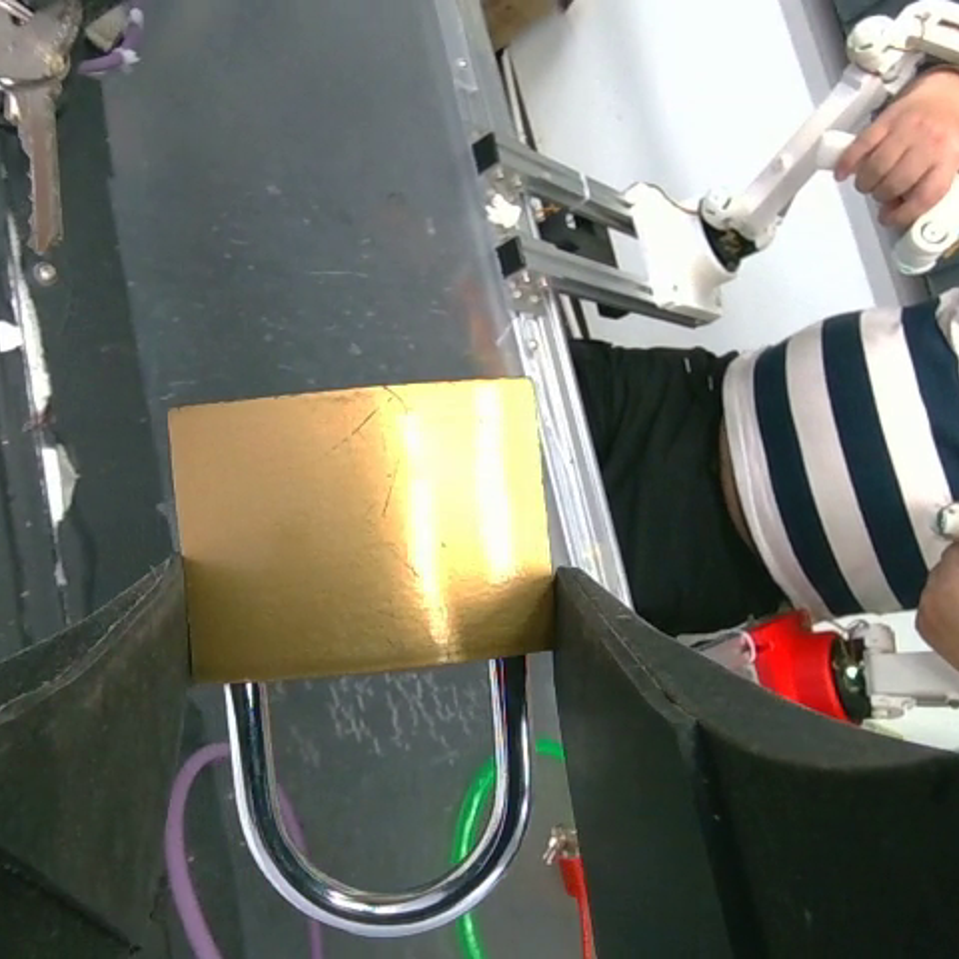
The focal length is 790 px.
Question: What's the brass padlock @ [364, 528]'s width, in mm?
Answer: 64 mm

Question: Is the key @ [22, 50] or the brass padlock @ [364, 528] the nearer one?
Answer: the brass padlock

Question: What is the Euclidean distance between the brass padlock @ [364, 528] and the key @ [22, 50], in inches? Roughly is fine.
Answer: 16 in

